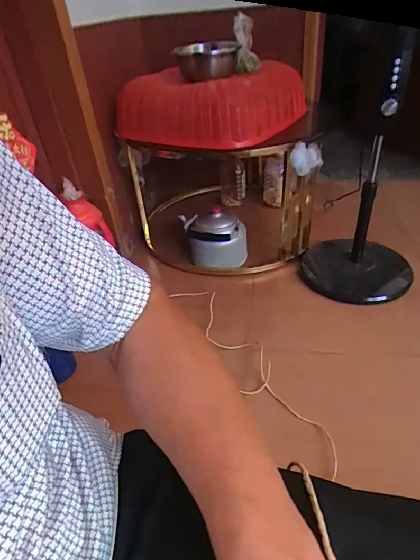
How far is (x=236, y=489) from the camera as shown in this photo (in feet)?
0.762

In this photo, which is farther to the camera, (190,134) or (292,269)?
(292,269)

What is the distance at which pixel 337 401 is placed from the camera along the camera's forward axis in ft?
3.160

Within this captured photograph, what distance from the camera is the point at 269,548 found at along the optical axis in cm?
21.0

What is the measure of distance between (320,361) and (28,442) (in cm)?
90.9

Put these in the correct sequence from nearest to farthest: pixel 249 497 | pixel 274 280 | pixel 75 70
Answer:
pixel 249 497
pixel 75 70
pixel 274 280

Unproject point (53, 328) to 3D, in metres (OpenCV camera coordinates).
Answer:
(-0.117, 0.037, 0.279)

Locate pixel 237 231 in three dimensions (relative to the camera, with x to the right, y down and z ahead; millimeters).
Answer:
(93, -166, 1275)

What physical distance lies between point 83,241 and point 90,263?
0.056ft

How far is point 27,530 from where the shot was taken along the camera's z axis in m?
0.260

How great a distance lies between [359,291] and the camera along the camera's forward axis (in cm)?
135.2

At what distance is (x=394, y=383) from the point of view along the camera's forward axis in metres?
0.945

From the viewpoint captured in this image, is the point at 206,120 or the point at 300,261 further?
the point at 300,261

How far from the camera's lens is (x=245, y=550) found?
215mm

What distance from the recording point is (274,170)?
5.134 feet

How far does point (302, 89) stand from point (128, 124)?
0.498m

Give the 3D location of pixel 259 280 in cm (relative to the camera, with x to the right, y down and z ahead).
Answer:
(17.8, 0.1, 132.8)

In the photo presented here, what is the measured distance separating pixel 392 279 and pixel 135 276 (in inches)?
48.54

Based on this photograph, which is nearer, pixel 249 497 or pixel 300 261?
pixel 249 497

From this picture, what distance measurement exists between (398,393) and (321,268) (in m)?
0.547

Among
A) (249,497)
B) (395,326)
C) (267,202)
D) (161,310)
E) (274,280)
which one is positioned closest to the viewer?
(249,497)

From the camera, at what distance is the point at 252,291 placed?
51.77 inches

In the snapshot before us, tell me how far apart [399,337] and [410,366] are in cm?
9.9
